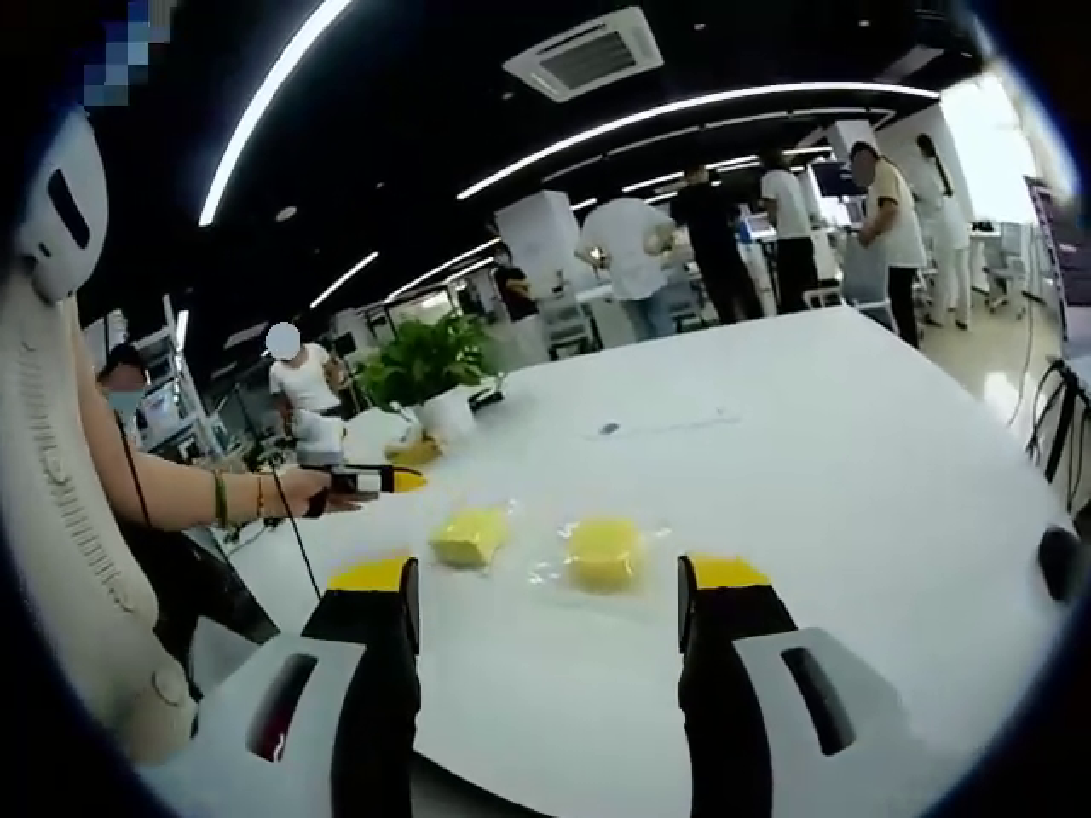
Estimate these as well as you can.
(1) If this photo were rotated 90 degrees clockwise, would the green plant at x=433, y=358 be above or below the round yellow silicone block at x=604, y=546?
Solution: Above.
(2) If the round yellow silicone block at x=604, y=546 is dragged toward the green plant at x=433, y=358, which side of the round yellow silicone block at x=604, y=546 trails, right or left?
Solution: Right.
(3) Suppose the square yellow silicone block at x=467, y=544 and the green plant at x=433, y=358 traded containers that were each made to measure. Which would end up with spare room, the green plant at x=433, y=358 or the square yellow silicone block at x=467, y=544?
Solution: The square yellow silicone block.
(4) Suppose you skip the round yellow silicone block at x=604, y=546 except when it is farther from the camera than the green plant at x=433, y=358. Do you skip the round yellow silicone block at x=604, y=546?
Solution: Yes.
(5) Which item needs only a narrow doorway for the arm to carry it through, the square yellow silicone block at x=467, y=544 or the green plant at x=433, y=358?
Solution: The square yellow silicone block.
(6) Were the two exactly the same model, which would appear tinier in this gripper's view, the green plant at x=433, y=358 or the square yellow silicone block at x=467, y=544?
Solution: The green plant.
